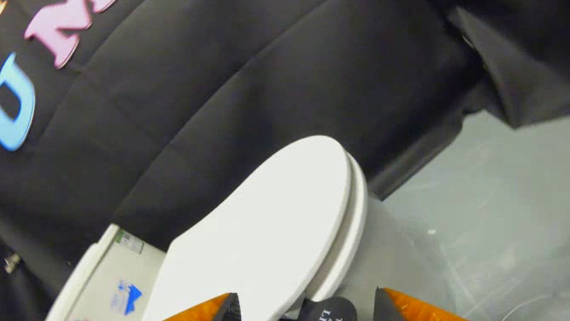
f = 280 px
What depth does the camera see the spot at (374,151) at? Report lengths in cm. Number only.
73.6
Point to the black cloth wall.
(231,60)
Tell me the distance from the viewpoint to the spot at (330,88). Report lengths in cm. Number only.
67.1
